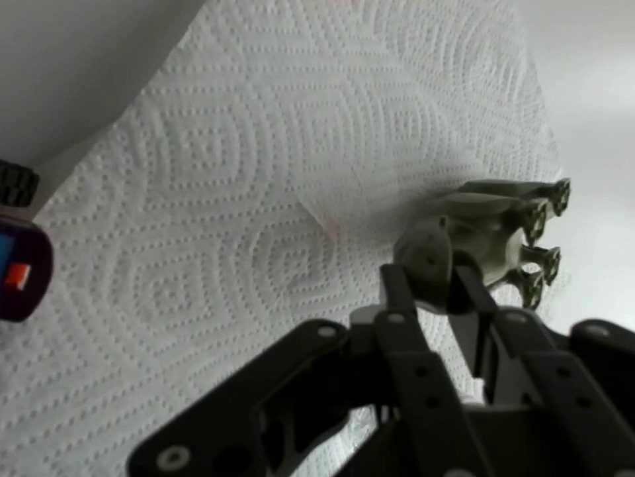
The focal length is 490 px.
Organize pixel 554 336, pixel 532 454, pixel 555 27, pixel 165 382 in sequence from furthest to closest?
pixel 555 27 > pixel 165 382 > pixel 554 336 > pixel 532 454

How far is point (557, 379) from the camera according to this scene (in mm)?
92

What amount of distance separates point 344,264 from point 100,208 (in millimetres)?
102

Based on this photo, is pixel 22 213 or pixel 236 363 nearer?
pixel 22 213

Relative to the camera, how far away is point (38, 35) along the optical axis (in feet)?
0.50

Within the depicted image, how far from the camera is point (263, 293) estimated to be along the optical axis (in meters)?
0.19

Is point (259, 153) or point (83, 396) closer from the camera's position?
point (83, 396)

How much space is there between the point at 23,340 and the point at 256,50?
0.12 meters

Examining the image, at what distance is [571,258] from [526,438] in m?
0.27

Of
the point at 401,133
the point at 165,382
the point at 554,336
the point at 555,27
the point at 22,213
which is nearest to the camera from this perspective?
the point at 554,336

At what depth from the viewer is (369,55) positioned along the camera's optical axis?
20.7 centimetres

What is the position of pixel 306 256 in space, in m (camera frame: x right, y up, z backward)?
(-0.004, -0.008, -0.201)

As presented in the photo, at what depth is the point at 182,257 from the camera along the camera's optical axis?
17.0cm

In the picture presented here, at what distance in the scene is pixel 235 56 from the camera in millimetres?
167

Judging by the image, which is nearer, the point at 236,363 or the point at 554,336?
the point at 554,336

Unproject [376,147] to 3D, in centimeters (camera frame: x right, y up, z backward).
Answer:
(2.6, 4.1, -21.5)

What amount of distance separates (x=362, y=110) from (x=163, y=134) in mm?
88

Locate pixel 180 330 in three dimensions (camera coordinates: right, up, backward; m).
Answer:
(-0.048, -0.033, -0.174)

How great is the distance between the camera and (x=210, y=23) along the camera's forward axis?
160mm

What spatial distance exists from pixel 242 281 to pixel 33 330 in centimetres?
7.1

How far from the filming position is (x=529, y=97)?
0.27 m

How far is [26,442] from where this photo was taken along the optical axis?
13.2 centimetres

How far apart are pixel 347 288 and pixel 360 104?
0.08m
